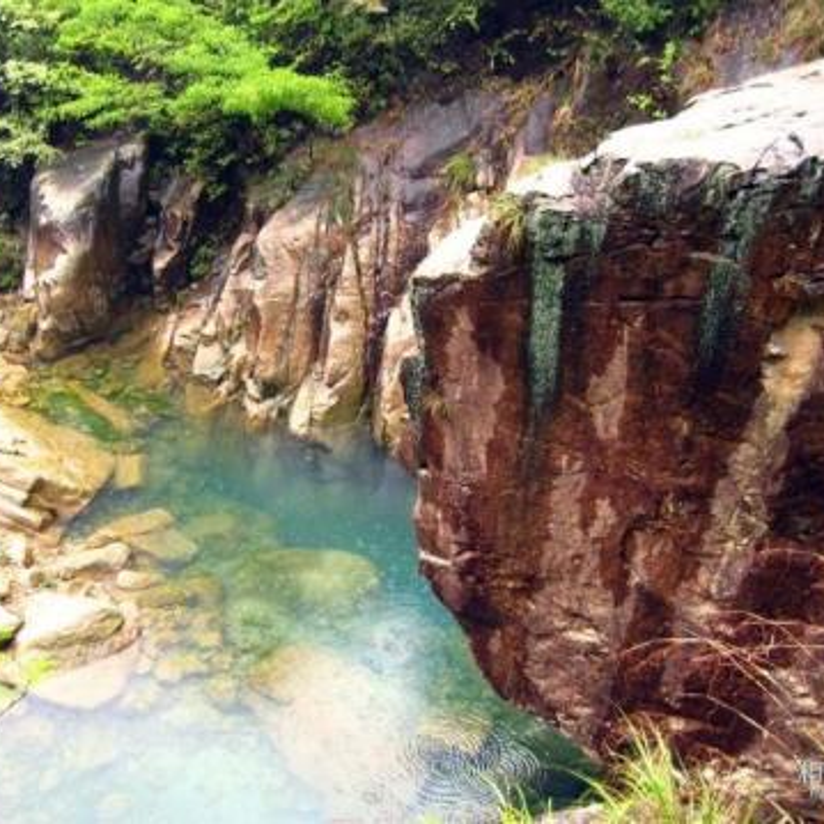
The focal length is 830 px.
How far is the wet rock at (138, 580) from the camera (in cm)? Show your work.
Endpoints: (114, 577), (160, 581)
Actual size ≈ 39.0 cm
Size in pixels = √((160 - 114)² + (581 - 577)²) = 46 px
Depth = focal length × actual size / size in pixels = 830 × 39.0 / 46 = 703.7 cm
